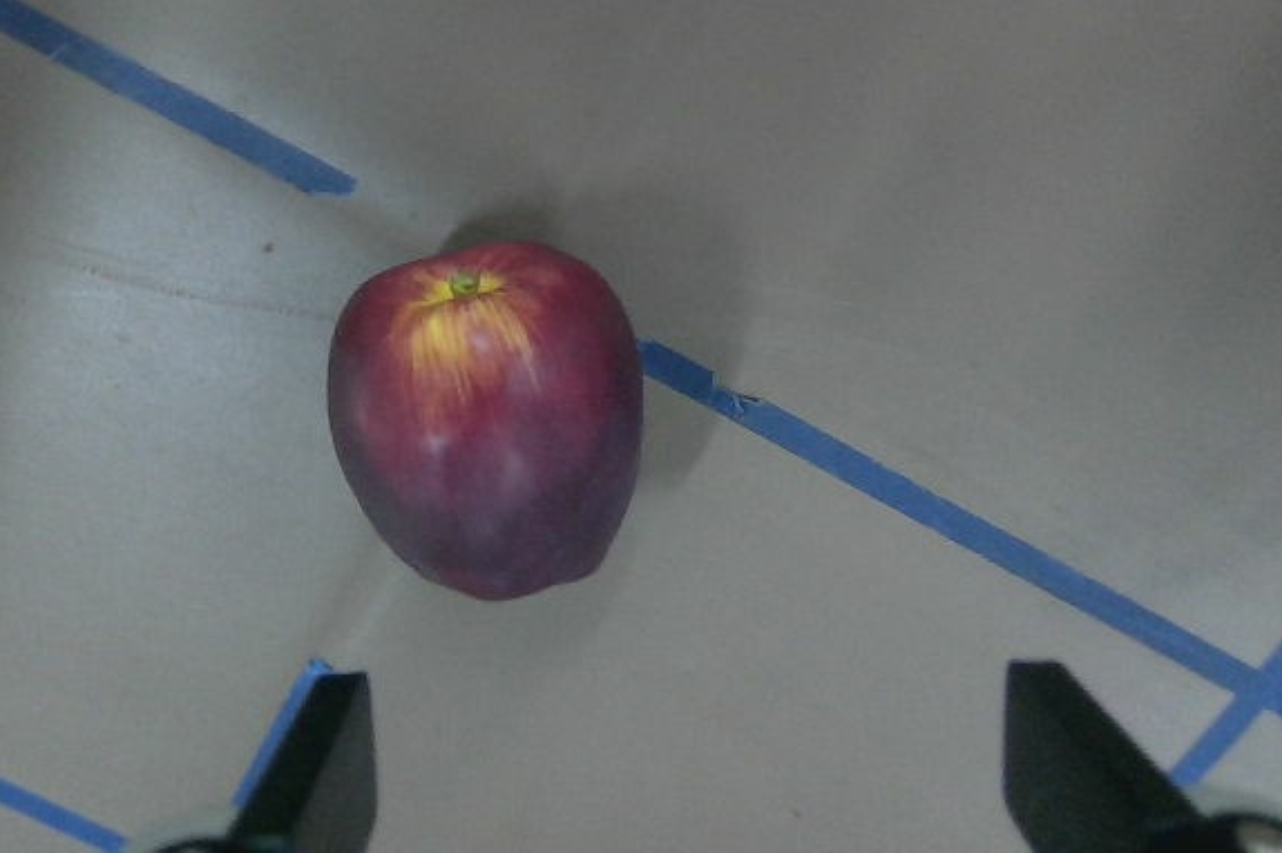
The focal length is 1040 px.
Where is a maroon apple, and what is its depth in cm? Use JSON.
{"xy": [483, 362], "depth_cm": 21.7}
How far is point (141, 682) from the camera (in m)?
0.325
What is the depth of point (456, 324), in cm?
22.0
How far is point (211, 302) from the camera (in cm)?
28.9
